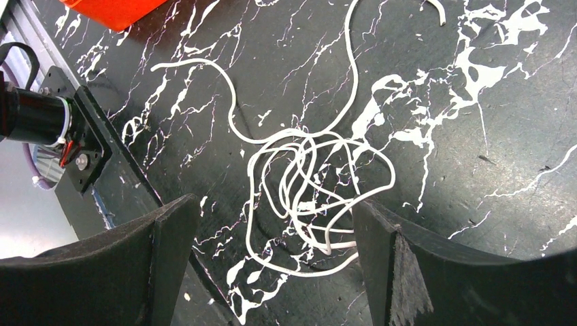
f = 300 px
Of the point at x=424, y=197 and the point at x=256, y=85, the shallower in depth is the point at x=424, y=197.
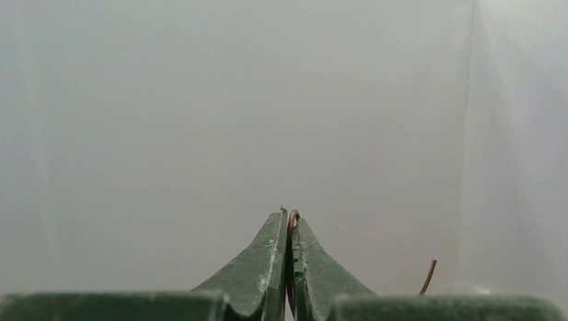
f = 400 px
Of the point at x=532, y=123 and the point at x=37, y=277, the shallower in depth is the point at x=37, y=277.
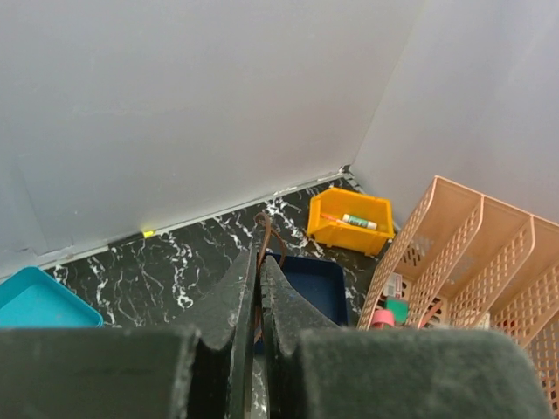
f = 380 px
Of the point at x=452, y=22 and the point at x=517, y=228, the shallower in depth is the point at x=517, y=228.
